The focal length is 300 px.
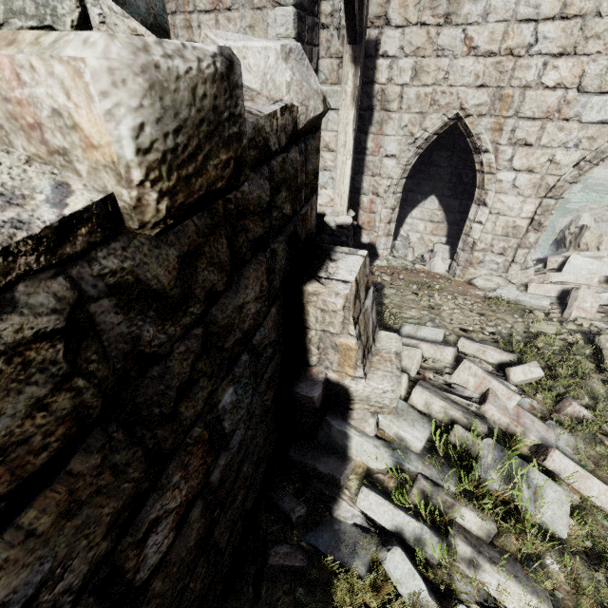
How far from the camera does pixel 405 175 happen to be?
6.62m

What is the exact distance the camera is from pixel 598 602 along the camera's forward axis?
217 cm

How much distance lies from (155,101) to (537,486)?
128 inches

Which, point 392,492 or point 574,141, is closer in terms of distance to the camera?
point 392,492

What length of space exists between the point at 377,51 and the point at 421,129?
159 centimetres

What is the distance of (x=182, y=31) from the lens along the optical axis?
19.2 feet

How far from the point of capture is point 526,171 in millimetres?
5574

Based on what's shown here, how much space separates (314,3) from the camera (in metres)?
5.43

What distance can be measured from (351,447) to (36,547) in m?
2.56

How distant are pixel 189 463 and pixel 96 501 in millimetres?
531

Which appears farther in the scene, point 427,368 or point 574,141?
point 574,141

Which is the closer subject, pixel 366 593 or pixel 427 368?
pixel 366 593

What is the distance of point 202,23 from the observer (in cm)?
560

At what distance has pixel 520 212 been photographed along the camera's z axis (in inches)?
234

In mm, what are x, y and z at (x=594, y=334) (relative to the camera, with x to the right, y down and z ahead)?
(4475, 476, 4688)

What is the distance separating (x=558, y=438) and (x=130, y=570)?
3.77 metres

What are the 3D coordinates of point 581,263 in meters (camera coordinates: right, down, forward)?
(5.68, -0.83, 6.22)

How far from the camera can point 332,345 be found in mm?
2689

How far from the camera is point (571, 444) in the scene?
10.1 ft

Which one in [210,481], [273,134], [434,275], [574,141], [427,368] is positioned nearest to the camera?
[273,134]

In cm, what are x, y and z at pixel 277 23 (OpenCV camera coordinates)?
(-43, -467, 506)

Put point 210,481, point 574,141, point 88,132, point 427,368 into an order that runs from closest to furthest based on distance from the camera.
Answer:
point 88,132 → point 210,481 → point 427,368 → point 574,141

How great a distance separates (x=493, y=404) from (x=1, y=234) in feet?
12.2
